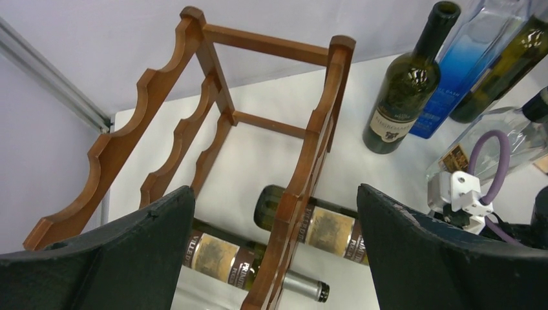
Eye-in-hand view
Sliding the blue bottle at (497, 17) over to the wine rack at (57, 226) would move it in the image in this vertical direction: down.
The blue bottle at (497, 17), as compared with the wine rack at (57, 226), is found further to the right in the image.
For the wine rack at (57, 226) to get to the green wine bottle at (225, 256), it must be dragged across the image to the right.
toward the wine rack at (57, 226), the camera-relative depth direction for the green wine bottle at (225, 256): closer
